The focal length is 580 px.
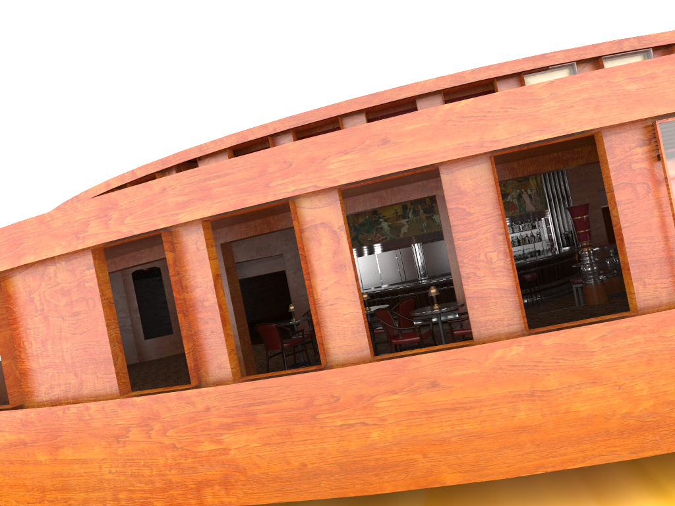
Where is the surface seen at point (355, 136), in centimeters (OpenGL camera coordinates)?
(15, 100, -470)

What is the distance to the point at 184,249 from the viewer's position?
5395mm

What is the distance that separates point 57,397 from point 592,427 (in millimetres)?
5219

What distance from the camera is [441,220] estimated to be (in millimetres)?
7236

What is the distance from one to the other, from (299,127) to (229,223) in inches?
61.8

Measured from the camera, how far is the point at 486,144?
14.9 ft

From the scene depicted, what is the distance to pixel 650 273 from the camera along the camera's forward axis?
4.65m

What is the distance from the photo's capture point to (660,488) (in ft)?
15.8

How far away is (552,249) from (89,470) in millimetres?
13988

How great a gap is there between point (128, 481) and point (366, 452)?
94.7 inches

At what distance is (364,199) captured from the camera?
7.42 m

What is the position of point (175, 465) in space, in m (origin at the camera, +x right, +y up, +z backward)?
(-1.47, -1.86, -5.32)

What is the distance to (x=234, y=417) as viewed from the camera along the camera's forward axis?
5.07 m

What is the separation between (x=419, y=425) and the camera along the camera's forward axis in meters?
4.68

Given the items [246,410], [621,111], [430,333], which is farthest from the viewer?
[430,333]

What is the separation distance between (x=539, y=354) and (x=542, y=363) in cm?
7

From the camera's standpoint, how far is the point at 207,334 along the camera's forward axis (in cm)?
537

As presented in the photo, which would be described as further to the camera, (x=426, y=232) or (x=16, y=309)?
(x=426, y=232)

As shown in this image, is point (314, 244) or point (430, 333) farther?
point (430, 333)

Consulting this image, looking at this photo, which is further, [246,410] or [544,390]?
[246,410]

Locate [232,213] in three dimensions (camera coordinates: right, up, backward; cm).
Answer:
(-94, 43, -522)

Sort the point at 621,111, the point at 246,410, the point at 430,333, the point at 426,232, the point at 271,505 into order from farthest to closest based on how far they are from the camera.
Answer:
1. the point at 426,232
2. the point at 430,333
3. the point at 271,505
4. the point at 246,410
5. the point at 621,111

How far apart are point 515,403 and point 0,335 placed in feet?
17.7
